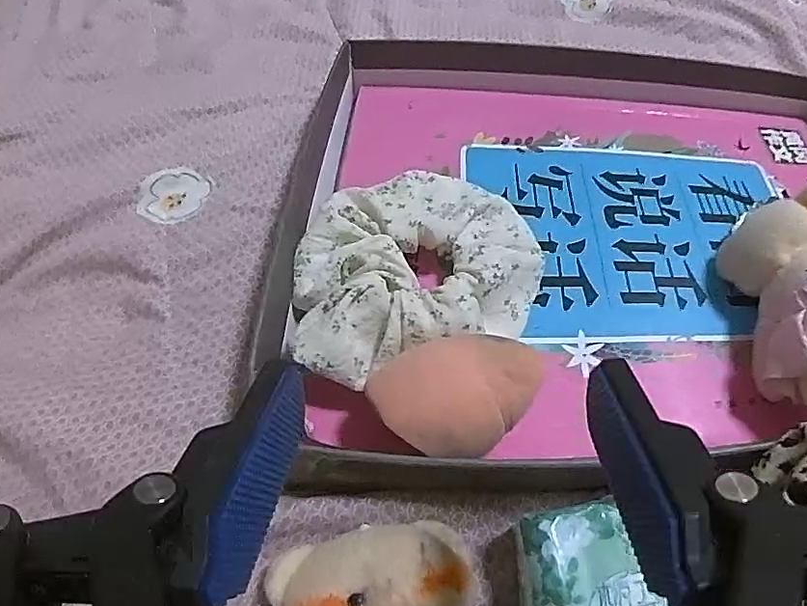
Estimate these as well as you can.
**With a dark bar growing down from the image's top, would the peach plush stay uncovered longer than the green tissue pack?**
no

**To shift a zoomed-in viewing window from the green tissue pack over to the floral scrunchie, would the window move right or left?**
left

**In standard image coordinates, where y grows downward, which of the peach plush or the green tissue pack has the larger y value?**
the green tissue pack

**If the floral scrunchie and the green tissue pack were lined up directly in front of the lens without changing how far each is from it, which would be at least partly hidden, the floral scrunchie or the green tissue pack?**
the floral scrunchie

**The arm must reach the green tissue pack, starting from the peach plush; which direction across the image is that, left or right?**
right

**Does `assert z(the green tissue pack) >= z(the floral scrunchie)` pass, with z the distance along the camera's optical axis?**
no

